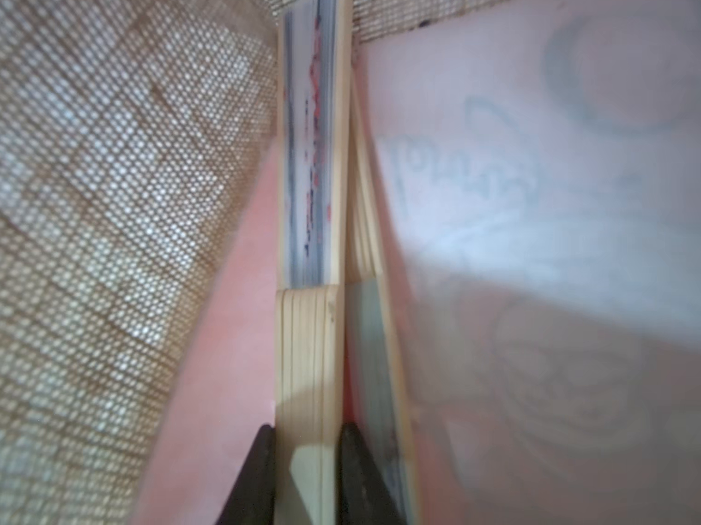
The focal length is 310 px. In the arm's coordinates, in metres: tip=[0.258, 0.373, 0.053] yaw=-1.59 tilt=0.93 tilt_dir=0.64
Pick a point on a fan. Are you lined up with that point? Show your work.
Fan: pixel (307, 354)
Where the gripper would land, going straight down: (311, 435)
Offset right in the picture ≈ -0.002 m
Offset up in the picture ≈ 0.022 m
Picture right, in the arm's axes = (cos(yaw), sin(yaw)) = (cos(-1.59), sin(-1.59)) = (-0.019, -1.000)
Picture up, in the arm's axes = (-sin(yaw), cos(yaw)) = (1.000, -0.019)
Move = offset right * picture right + offset up * picture up = -0.002 * (-0.019, -1.000) + 0.022 * (1.000, -0.019) = (0.022, 0.002) m
Target = tip + move = (0.258, 0.373) + (0.022, 0.002) = (0.280, 0.375) m
Distance to move = sqrt(0.022^2 + 0.002^2) = 0.022 m
Lined up (within 0.02 m)? 0.022 >= 0.02, so no
